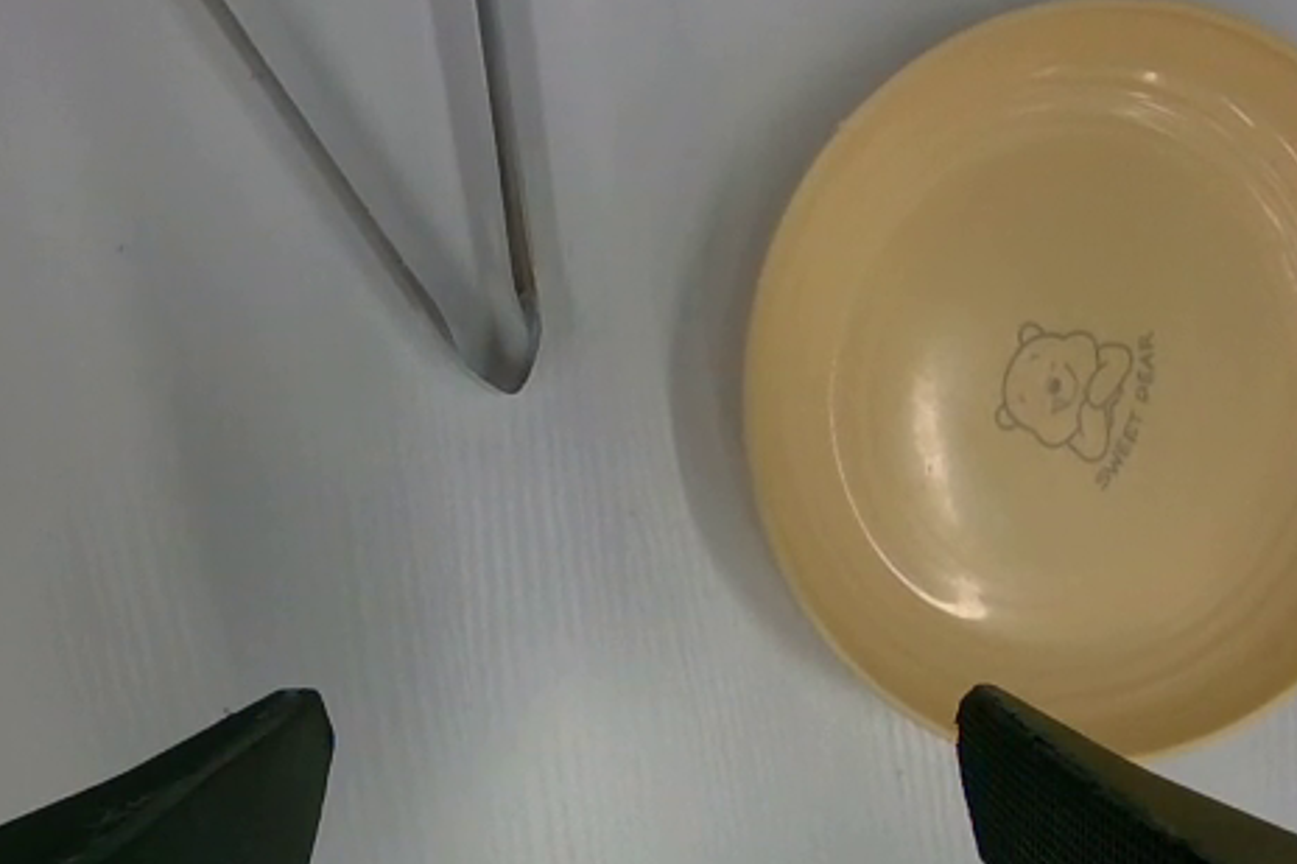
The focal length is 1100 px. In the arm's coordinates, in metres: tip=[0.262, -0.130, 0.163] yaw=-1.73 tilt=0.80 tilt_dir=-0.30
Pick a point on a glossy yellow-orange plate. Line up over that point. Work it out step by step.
Glossy yellow-orange plate: pixel (1099, 370)
Where the gripper would land: (559, 601)
Error right in the image ≈ 0.151 m
Error up in the image ≈ 0.063 m
Image right, in the arm's axes = (cos(yaw), sin(yaw)) = (cos(-1.73), sin(-1.73)) = (-0.159, -0.987)
Image up, in the arm's axes = (-sin(yaw), cos(yaw)) = (0.987, -0.159)
Move = error right × image right + error up × image up = 0.151 × (-0.159, -0.987) + 0.063 × (0.987, -0.159) = (0.038, -0.159) m
Goal = tip + move = (0.262, -0.130) + (0.038, -0.159) = (0.300, -0.289) m
Length of the move = √(0.038² + (-0.159)²) = 0.163 m
Lined up to begin with (within 0.02 m)? 0.163 ≥ 0.02, so no
